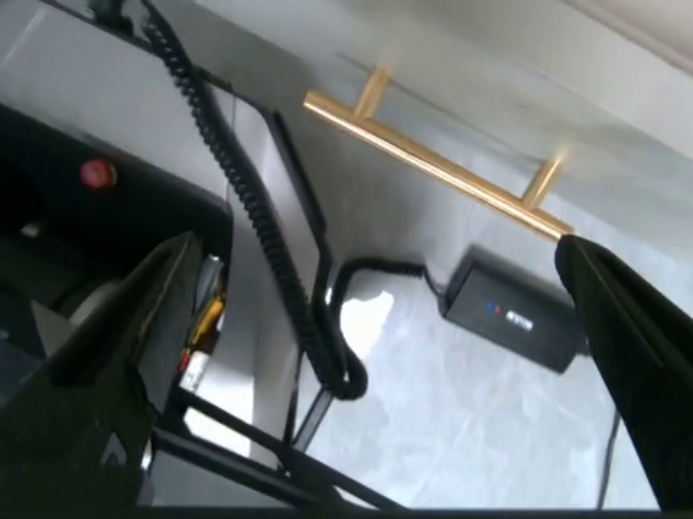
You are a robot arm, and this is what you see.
Q1. Does the camera see pixel (x=302, y=201) from a shorter distance than pixel (x=508, y=385)?
A: Yes
B: No
A1. A

Q2. How far does pixel (x=517, y=260) lie from the point of view of this shot?
A: 74.5 cm
B: 137.4 cm
C: 253.4 cm
A2. A

Q3. pixel (x=143, y=202) further than 90 cm from cam
A: Yes
B: No
A3. B

Q4. What is the distance between the camera and pixel (x=228, y=329)?
A: 99.7 cm
B: 50.5 cm
A4. B

Q5. How far is it from pixel (x=45, y=189) over to pixel (x=508, y=385)?
A: 145.4 cm
B: 73.9 cm
A5. B

Q6. What is the direct line distance between pixel (x=338, y=306) and pixel (x=302, y=201)?
A: 17.7 cm
B: 33.6 cm
C: 4.9 cm
D: 9.3 cm
A6. B

